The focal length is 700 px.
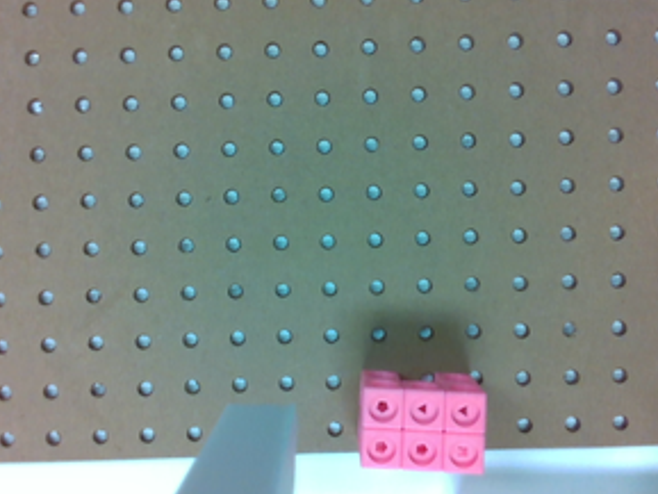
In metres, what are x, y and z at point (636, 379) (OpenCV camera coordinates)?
(0.163, 0.070, 0.374)

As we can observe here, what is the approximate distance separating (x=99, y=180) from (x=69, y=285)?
5.8 centimetres

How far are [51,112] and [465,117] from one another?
0.22m

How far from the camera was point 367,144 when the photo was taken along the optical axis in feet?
1.22

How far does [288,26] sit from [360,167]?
8.3cm

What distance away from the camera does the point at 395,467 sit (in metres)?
0.34

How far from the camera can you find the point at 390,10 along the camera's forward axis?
1.200 ft

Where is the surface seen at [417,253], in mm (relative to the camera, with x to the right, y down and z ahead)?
(47, 4, 371)

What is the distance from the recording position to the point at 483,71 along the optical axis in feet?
1.20

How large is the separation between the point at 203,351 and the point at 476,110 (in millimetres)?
193

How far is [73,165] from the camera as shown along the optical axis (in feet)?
1.22

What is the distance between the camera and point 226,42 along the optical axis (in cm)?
36.8

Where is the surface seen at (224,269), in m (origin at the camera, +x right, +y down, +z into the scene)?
(-0.056, 0.012, 0.373)

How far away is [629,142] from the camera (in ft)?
1.21

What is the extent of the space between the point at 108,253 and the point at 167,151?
6.3cm

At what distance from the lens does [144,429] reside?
0.38 metres

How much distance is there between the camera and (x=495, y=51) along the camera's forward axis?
1.202 ft

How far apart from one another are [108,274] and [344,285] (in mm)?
126
